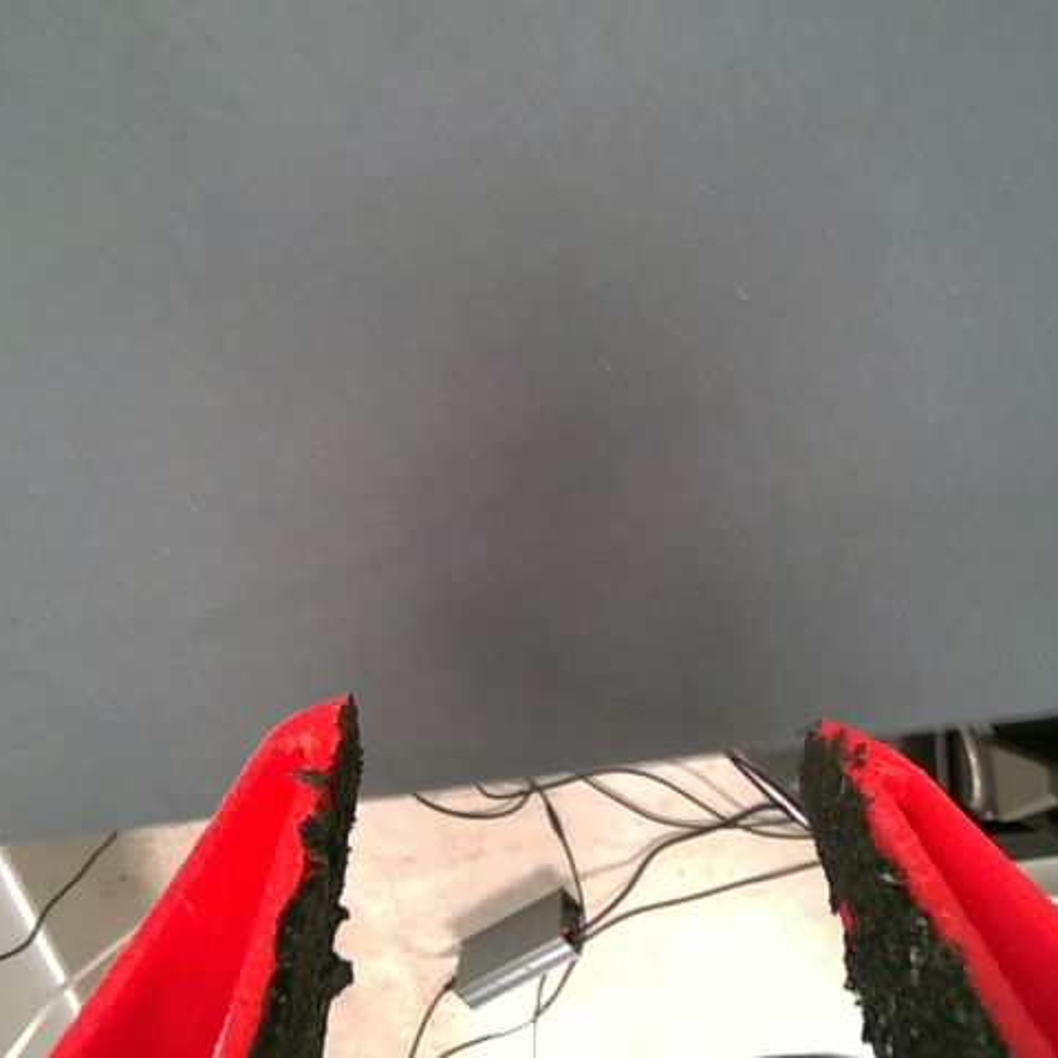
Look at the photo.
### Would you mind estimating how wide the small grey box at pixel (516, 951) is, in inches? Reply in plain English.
The small grey box at pixel (516, 951) is approximately 4.3 in in width.

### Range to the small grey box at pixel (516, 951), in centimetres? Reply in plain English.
Along the camera's viewing axis, the small grey box at pixel (516, 951) is 140.1 cm out.

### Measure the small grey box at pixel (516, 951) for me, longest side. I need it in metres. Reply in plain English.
The estimate for the length of the small grey box at pixel (516, 951) is 0.251 m.

